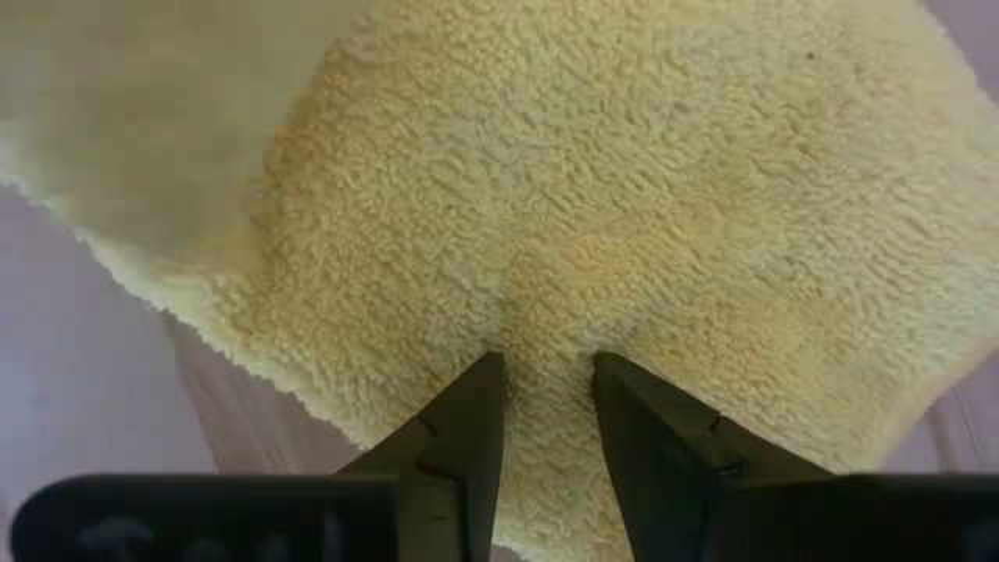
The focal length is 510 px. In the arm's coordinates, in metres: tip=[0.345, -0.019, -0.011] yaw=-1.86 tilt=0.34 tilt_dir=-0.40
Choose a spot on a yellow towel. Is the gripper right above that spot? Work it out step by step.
Yellow towel: pixel (671, 181)
Spot straight below the gripper: (550, 369)
Gap right in the picture ≈ 0.024 m
Gap up in the picture ≈ 0.039 m
Picture right, in the arm's axes = (cos(yaw), sin(yaw)) = (cos(-1.86), sin(-1.86)) = (-0.285, -0.958)
Picture up, in the arm's axes = (-sin(yaw), cos(yaw)) = (0.958, -0.285)
Move = gap right * picture right + gap up * picture up = 0.024 * (-0.285, -0.958) + 0.039 * (0.958, -0.285) = (0.031, -0.034) m
Target = tip + move = (0.345, -0.019) + (0.031, -0.034) = (0.376, -0.053) m
Distance to move = sqrt(0.031^2 + (-0.034)^2) = 0.046 m
Lined up (within 0.02 m)? 0.046 >= 0.02, so no
